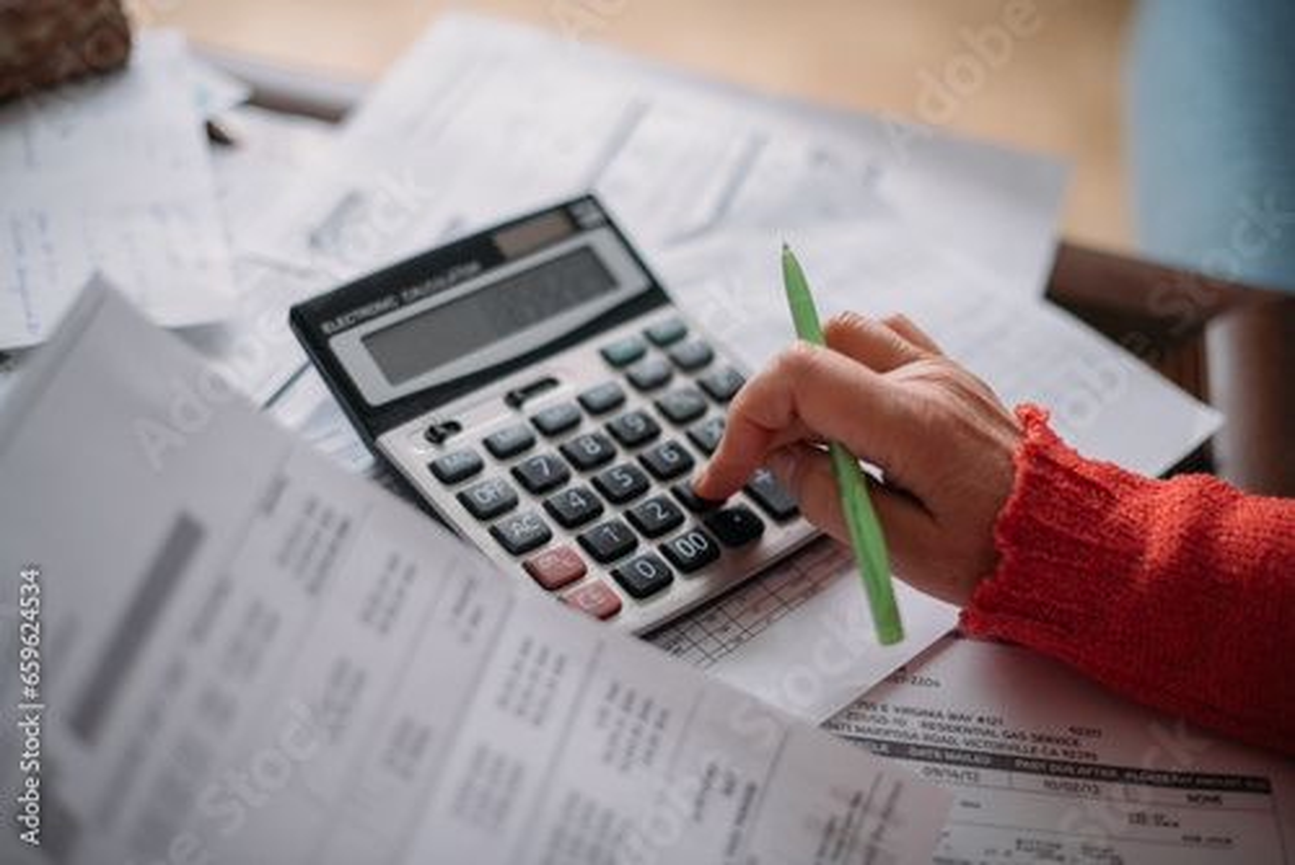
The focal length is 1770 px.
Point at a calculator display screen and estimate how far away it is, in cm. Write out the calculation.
Pixel: (488, 314)
Edge pixels: (374, 361), (604, 265)
Size in pixels = sqrt((604 - 374)^2 + (361 - 265)^2) = 249 px
Physical size ≈ 8.8 cm
Depth = focal length * physical size / size in pixels = 1770 * 8.8 / 249 = 62.6 cm
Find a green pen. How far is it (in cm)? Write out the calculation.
Pixel: (850, 477)
Edge pixels: (783, 244), (892, 638)
Size in pixels = sqrt((892 - 783)^2 + (638 - 244)^2) = 409 px
Physical size ≈ 12.4 cm
Depth = focal length * physical size / size in pixels = 1770 * 12.4 / 409 = 53.7 cm
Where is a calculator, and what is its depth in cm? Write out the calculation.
Pixel: (555, 415)
Edge pixels: (369, 275), (752, 576)
Size in pixels = sqrt((752 - 369)^2 + (576 - 275)^2) = 487 px
Physical size ≈ 16.5 cm
Depth = focal length * physical size / size in pixels = 1770 * 16.5 / 487 = 60.0 cm
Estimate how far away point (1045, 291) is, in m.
0.73
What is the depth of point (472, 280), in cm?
62.7
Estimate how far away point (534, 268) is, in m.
0.64
